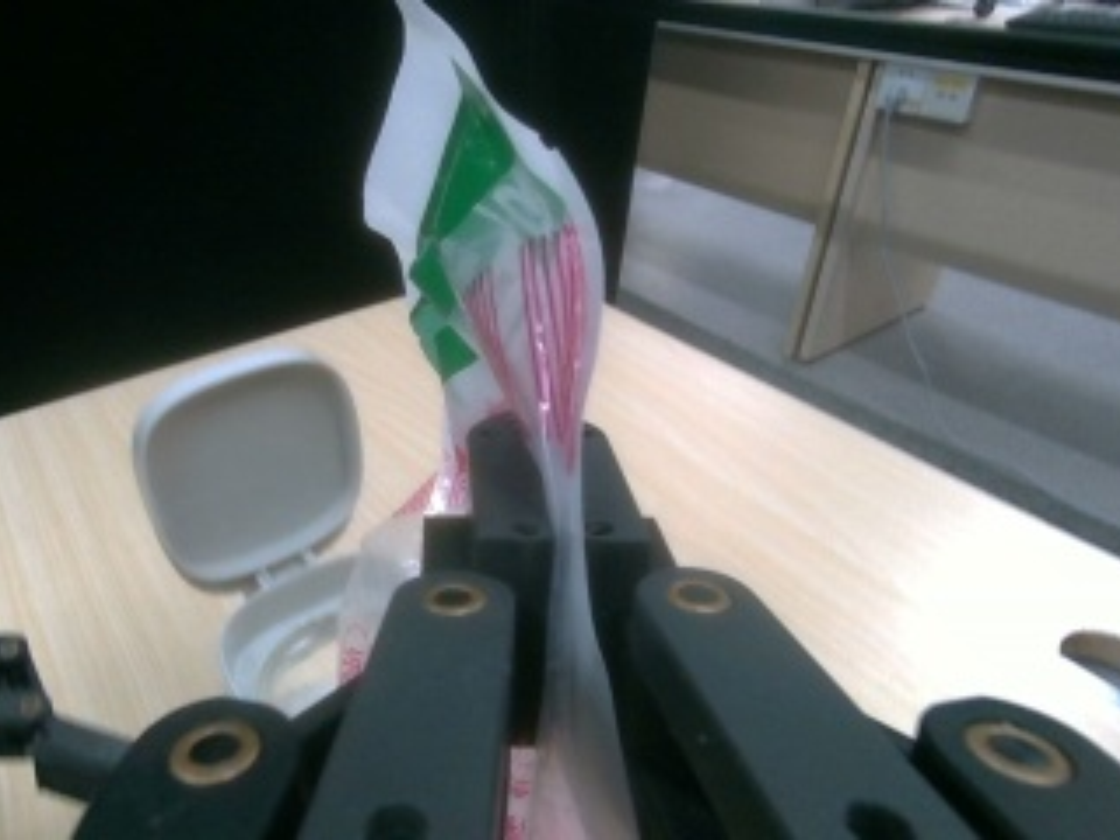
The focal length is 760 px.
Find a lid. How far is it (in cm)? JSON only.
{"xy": [243, 432], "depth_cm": 24.4}
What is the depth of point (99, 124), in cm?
76.2
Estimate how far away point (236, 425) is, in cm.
24.2
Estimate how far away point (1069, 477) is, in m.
1.54
